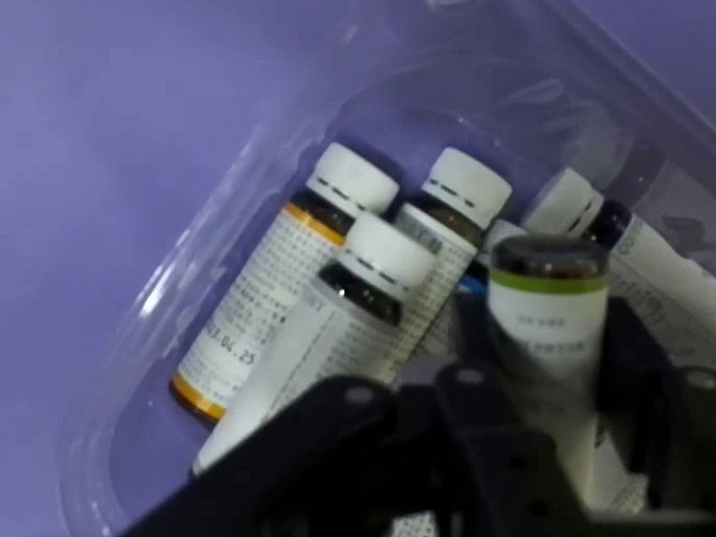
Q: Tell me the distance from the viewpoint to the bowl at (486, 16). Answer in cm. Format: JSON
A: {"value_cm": 21.4}
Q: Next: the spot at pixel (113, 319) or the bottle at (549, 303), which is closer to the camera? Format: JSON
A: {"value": "bottle at (549, 303)"}
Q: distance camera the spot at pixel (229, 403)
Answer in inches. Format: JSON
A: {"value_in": 7.6}
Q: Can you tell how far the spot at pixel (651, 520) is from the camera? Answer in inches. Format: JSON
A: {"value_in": 3.8}
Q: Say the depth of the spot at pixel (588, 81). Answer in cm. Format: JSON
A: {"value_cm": 22.3}
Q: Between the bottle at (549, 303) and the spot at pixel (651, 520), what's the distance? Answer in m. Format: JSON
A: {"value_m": 0.059}
